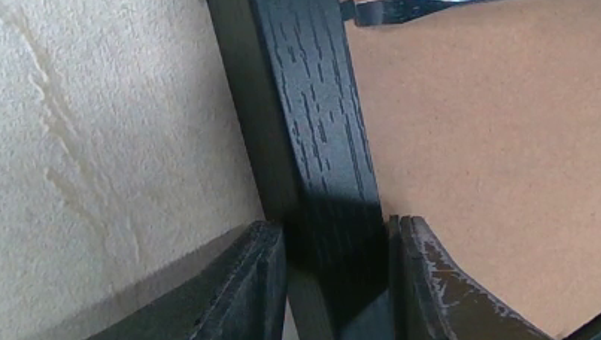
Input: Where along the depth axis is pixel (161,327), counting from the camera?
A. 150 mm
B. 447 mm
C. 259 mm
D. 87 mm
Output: D. 87 mm
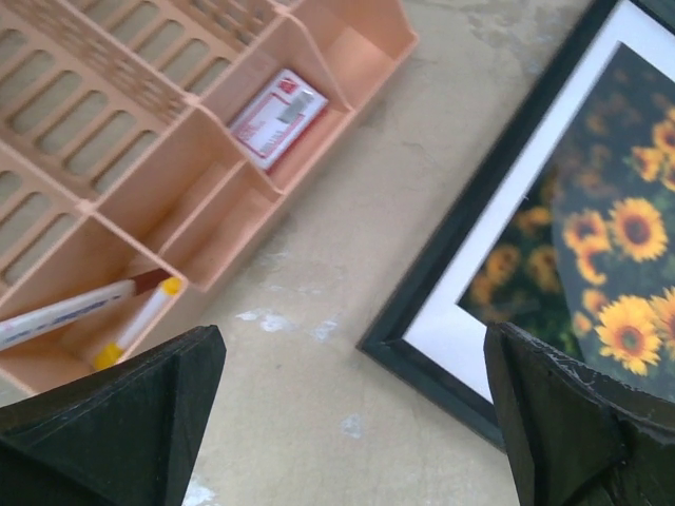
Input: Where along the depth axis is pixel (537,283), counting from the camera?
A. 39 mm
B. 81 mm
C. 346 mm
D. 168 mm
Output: C. 346 mm
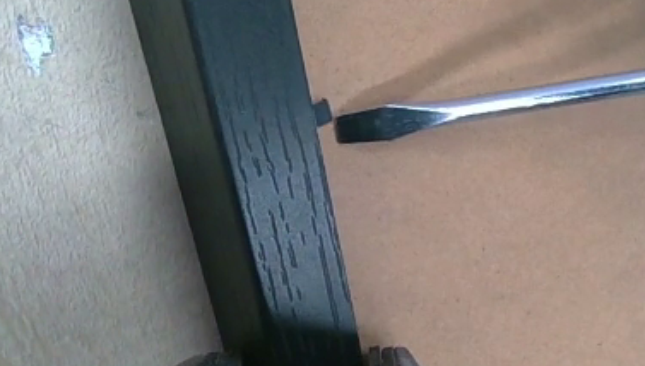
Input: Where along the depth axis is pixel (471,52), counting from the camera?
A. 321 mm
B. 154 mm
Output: B. 154 mm
